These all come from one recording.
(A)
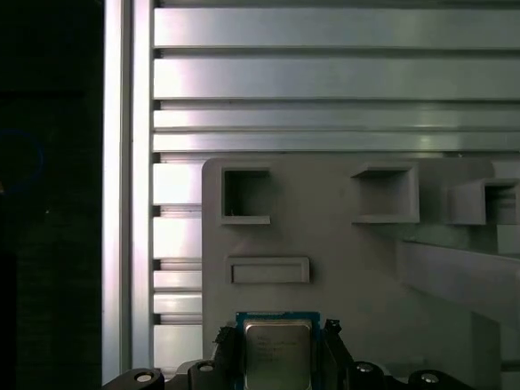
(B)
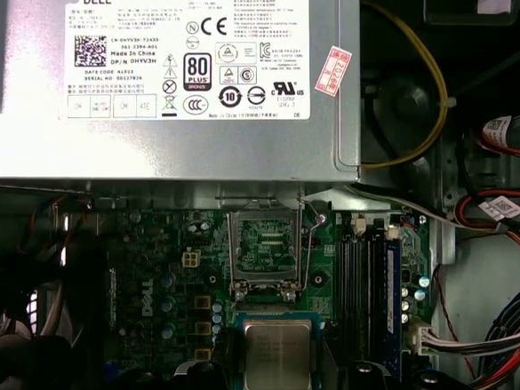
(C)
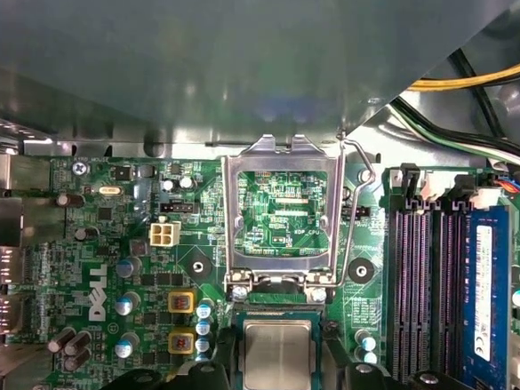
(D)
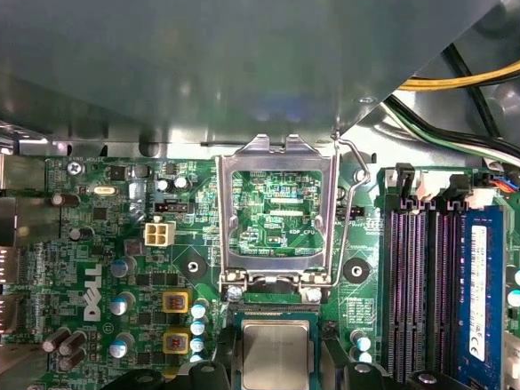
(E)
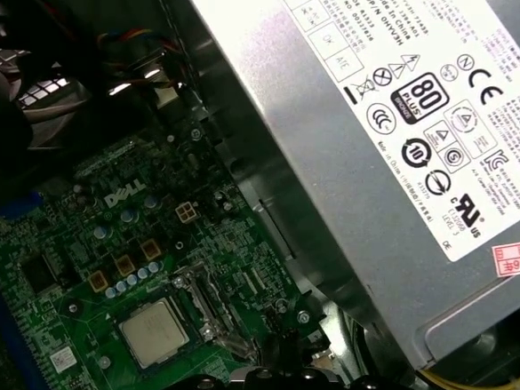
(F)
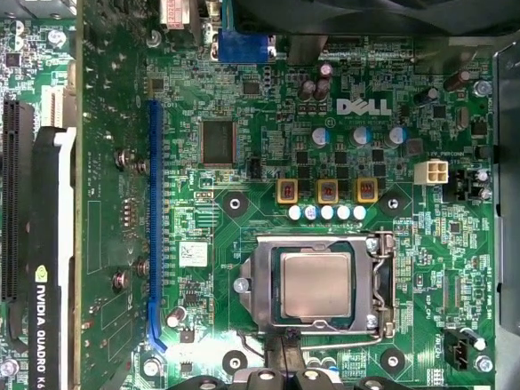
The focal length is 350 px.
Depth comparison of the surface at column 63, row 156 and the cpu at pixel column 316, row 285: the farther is the cpu at pixel column 316, row 285.
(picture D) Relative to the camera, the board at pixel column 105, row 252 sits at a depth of 161 mm.
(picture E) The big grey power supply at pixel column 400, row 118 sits 82 mm from the camera.
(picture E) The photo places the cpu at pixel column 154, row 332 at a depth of 205 mm.
